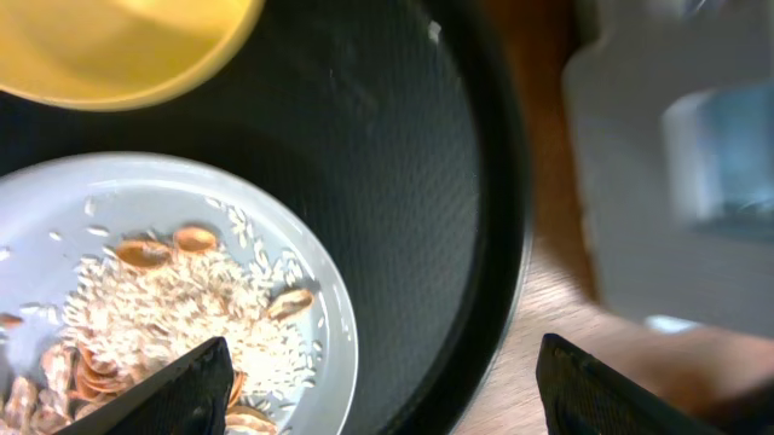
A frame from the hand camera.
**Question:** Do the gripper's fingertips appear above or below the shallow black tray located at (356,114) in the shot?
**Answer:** Below.

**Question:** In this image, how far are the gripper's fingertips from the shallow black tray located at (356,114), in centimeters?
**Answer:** Approximately 13.7cm.

